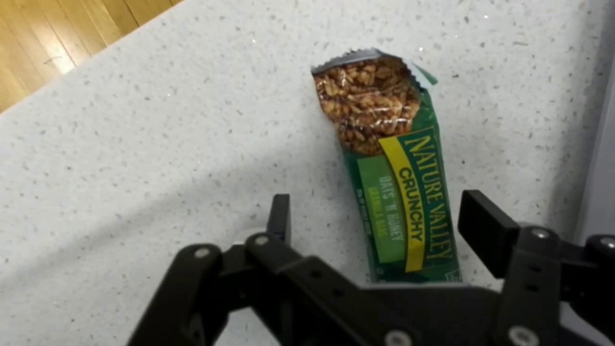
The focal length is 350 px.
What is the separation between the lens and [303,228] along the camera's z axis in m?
0.19

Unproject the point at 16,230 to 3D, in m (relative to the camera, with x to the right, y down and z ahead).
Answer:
(-0.170, 0.036, 0.202)

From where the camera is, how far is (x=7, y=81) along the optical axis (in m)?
1.10

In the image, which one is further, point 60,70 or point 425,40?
point 60,70

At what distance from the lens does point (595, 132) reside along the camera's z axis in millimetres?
166

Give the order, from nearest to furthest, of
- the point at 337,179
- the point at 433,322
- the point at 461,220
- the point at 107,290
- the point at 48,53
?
the point at 433,322 < the point at 461,220 < the point at 337,179 < the point at 107,290 < the point at 48,53

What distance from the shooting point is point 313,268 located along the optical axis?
0.09 metres

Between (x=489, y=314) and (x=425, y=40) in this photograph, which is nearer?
(x=489, y=314)

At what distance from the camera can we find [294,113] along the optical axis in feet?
0.57

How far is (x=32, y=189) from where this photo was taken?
19.5 cm

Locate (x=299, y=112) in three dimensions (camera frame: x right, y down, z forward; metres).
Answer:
(-0.006, -0.028, 0.175)

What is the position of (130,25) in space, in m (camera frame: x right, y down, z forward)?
(-0.525, -0.419, 1.023)

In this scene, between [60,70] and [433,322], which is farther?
[60,70]

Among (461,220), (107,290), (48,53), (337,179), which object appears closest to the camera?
(461,220)

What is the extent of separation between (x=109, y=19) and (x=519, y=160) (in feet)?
3.87

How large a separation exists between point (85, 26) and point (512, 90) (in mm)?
1221

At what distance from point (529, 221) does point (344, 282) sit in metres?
0.14

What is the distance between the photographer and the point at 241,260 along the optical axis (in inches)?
4.47

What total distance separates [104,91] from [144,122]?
25 mm

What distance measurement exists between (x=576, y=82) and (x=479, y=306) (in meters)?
0.13

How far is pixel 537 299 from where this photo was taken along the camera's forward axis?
0.261ft

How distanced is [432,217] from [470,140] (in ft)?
0.15

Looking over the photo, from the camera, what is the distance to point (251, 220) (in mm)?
190
